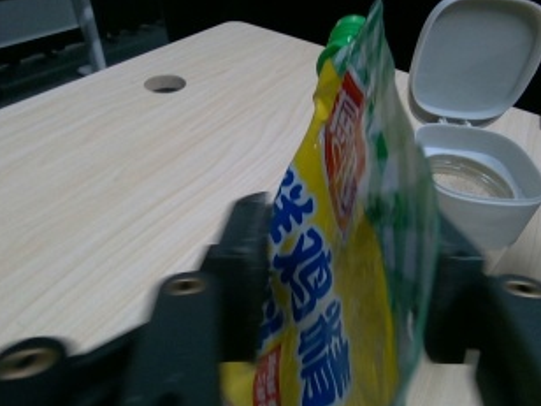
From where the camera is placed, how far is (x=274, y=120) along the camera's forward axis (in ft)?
1.408

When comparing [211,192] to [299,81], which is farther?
[299,81]

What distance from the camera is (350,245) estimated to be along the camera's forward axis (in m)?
0.084

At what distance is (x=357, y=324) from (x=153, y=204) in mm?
269

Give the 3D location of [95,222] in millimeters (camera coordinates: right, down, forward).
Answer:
(-136, 15, 305)

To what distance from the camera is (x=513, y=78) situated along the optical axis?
9.21 inches

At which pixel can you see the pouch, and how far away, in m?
(346,245), 0.085 m

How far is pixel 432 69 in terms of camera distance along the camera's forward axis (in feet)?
0.768

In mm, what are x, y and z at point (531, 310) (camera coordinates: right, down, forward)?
(43, 18, 60)

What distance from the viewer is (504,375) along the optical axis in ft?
0.186

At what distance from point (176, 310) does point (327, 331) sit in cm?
3.9

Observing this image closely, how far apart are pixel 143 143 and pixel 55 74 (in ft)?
6.046

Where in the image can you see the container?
(480,176)

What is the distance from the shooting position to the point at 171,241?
0.295 metres

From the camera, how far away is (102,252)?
0.285 metres

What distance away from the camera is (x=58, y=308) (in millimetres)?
251

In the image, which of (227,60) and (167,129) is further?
(227,60)

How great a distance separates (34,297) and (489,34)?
13.01 inches

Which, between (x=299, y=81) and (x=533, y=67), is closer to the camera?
(x=533, y=67)
